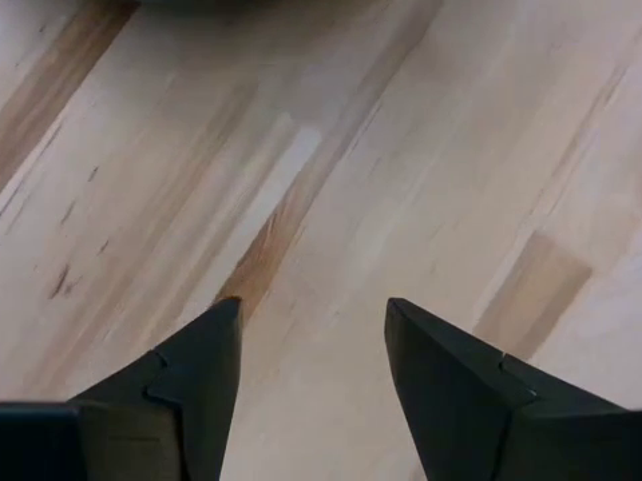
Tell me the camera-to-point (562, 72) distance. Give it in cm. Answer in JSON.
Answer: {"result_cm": 19.3}
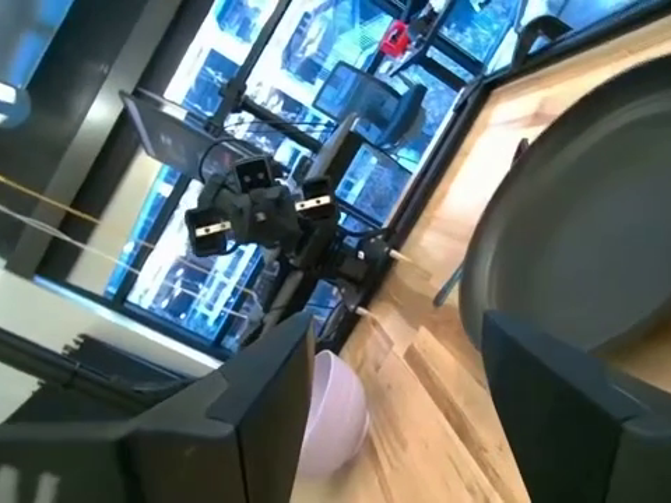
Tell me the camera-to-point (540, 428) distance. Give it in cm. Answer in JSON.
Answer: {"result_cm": 7.6}
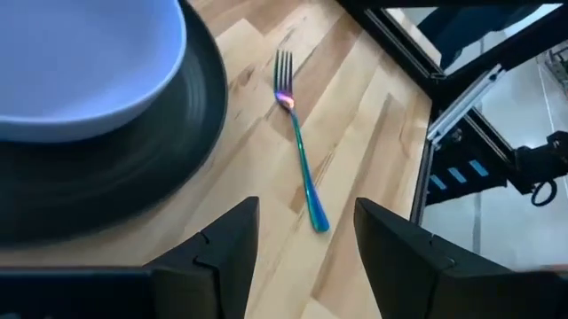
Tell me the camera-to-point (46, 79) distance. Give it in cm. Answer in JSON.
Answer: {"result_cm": 19.1}
